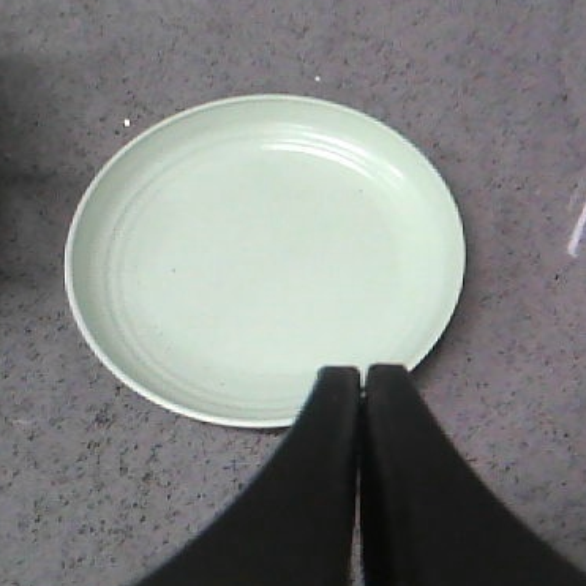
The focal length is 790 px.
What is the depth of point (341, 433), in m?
0.10
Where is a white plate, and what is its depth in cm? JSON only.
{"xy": [267, 240], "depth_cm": 41.8}
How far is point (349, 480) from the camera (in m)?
0.09
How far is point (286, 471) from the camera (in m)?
0.09
